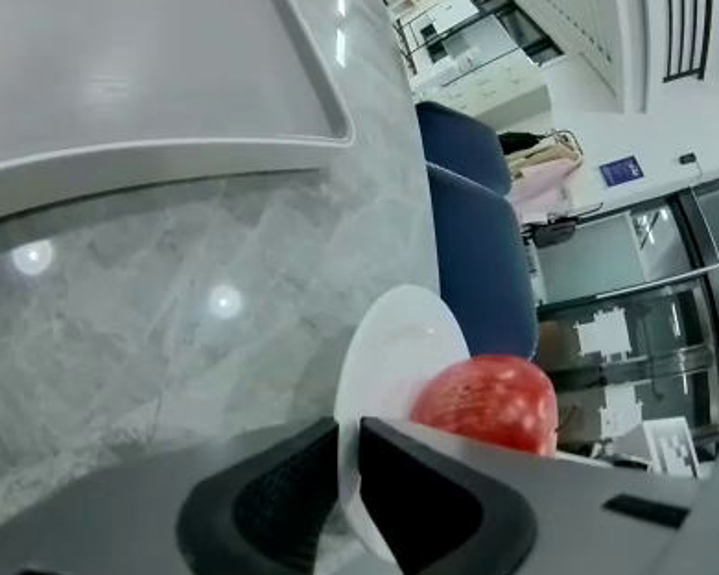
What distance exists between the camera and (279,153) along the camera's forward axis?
5.55 inches

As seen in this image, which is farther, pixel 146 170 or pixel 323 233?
pixel 323 233

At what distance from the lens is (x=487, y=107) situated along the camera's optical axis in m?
3.197

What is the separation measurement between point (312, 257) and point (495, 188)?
2.172 ft

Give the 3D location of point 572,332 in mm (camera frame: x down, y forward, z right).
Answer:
(513, 2720, 2420)

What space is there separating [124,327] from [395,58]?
24.59 inches

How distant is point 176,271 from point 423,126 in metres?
0.865

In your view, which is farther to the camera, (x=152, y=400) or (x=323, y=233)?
(x=323, y=233)

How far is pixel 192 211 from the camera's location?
0.120 meters

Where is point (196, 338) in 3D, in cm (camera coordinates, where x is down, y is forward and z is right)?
(2.3, 11.1, -7.2)

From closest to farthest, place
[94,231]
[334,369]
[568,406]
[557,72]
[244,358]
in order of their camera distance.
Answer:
1. [94,231]
2. [244,358]
3. [334,369]
4. [568,406]
5. [557,72]

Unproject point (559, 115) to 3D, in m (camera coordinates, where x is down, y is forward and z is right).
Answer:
(-2.339, 2.973, 2.738)

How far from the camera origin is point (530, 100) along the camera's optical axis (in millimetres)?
2953

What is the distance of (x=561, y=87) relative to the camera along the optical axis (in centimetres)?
298.6

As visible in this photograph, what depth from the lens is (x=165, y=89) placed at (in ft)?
0.353

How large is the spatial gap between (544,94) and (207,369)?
4.501m

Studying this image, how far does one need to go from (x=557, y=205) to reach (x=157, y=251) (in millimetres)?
3579

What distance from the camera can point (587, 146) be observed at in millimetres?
2701

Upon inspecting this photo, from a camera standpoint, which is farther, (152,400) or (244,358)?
(244,358)

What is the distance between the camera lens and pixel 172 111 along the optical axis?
110 millimetres

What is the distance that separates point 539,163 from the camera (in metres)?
2.576

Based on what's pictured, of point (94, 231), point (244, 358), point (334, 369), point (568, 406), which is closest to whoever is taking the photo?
point (94, 231)

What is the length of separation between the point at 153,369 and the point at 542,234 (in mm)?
3192
